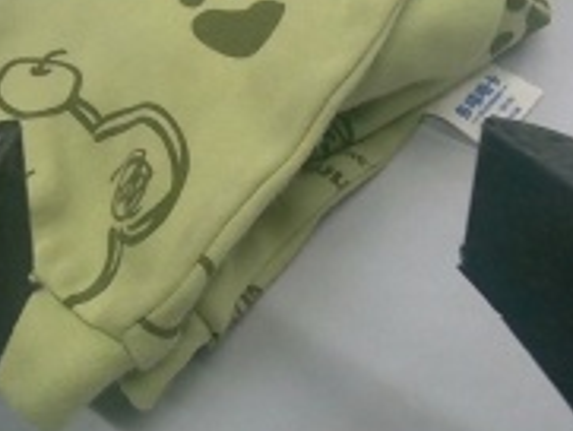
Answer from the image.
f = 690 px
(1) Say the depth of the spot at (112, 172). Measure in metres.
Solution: 0.145 metres.
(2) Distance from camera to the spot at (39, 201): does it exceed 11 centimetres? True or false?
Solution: True.
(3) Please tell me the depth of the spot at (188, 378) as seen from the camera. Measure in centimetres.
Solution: 14.3 centimetres.
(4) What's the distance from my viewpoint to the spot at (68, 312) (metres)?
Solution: 0.132 metres.
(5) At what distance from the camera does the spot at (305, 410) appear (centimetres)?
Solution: 13.5 centimetres.
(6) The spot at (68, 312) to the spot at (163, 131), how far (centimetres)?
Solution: 4.4 centimetres.
